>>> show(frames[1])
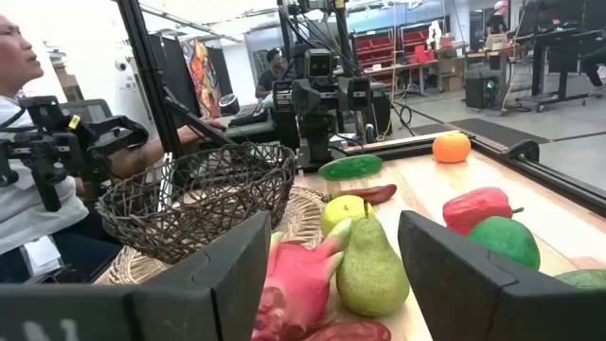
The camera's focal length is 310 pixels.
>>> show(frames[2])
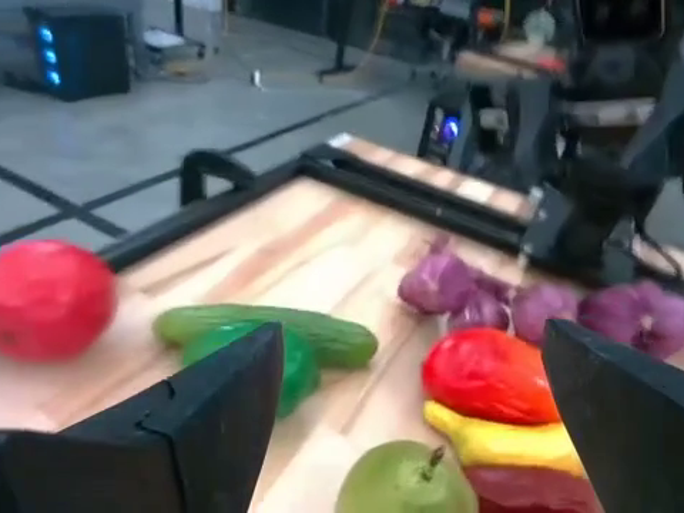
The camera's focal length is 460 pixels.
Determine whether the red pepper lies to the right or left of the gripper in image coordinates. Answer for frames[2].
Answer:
Right.
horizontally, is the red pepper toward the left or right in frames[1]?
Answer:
Right.
